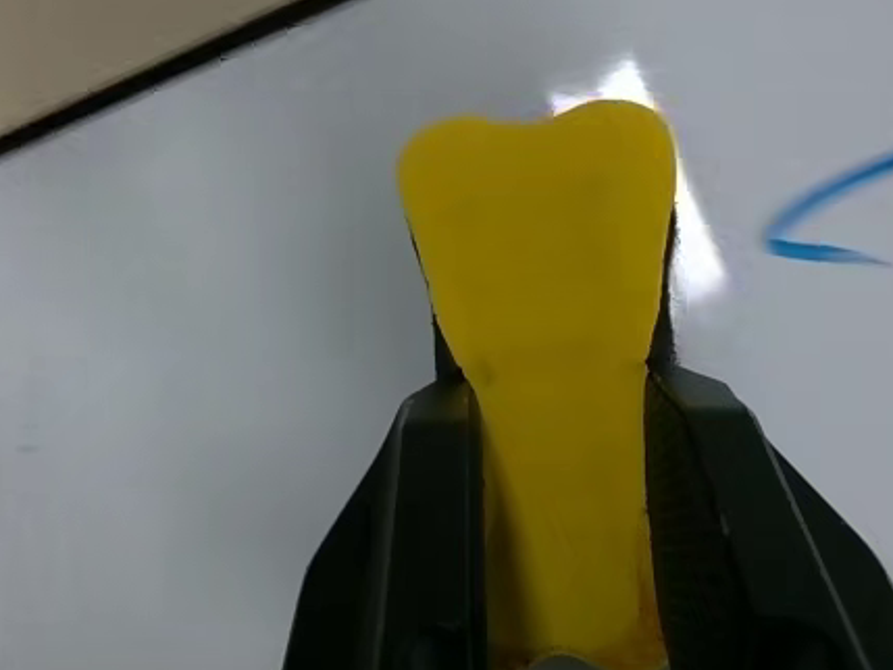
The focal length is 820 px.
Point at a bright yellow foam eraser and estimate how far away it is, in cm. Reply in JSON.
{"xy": [536, 219], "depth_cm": 9.6}
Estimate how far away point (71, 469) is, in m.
0.133
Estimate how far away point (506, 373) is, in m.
0.093
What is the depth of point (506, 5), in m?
0.131
